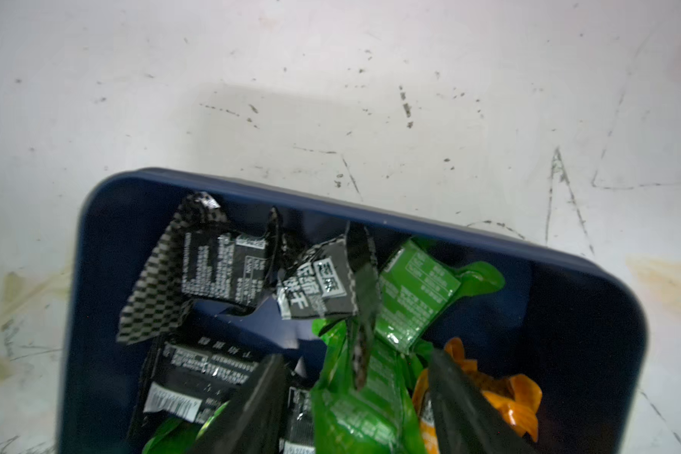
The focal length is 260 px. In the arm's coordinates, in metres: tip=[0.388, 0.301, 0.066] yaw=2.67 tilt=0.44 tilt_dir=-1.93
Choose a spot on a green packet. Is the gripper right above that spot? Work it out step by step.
Green packet: pixel (422, 286)
Spot straight below the gripper: (359, 317)
Error right in the image ≈ 0.028 m
Error up in the image ≈ 0.023 m
Image right, in the arm's axes = (cos(yaw), sin(yaw)) = (cos(2.67), sin(2.67)) = (-0.891, 0.454)
Image up, in the arm's axes = (-sin(yaw), cos(yaw)) = (-0.454, -0.891)
Move = error right × image right + error up × image up = 0.028 × (-0.891, 0.454) + 0.023 × (-0.454, -0.891) = (-0.035, -0.008) m
New position = tip + move = (0.388, 0.301) + (-0.035, -0.008) = (0.353, 0.293) m
Distance to move = √((-0.035)² + (-0.008)²) = 0.036 m
Lined up (within 0.02 m)? 0.036 ≥ 0.02, so no
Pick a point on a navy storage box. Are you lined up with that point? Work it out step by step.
Navy storage box: pixel (559, 329)
Spot straight below the gripper: (359, 317)
Error right in the image ≈ 0.087 m
Error up in the image ≈ 0.008 m, after correcting for the viewing angle (in raw pixels, the point is below the landing spot)
Image right, in the arm's axes = (cos(yaw), sin(yaw)) = (cos(2.67), sin(2.67)) = (-0.891, 0.454)
Image up, in the arm's axes = (-sin(yaw), cos(yaw)) = (-0.454, -0.891)
Move = error right × image right + error up × image up = 0.087 × (-0.891, 0.454) + 0.008 × (-0.454, -0.891) = (-0.081, 0.032) m
New position = tip + move = (0.388, 0.301) + (-0.081, 0.032) = (0.307, 0.333) m
Distance to move = √((-0.081)² + 0.032²) = 0.087 m
Lined up (within 0.02 m)? 0.087 ≥ 0.02, so no
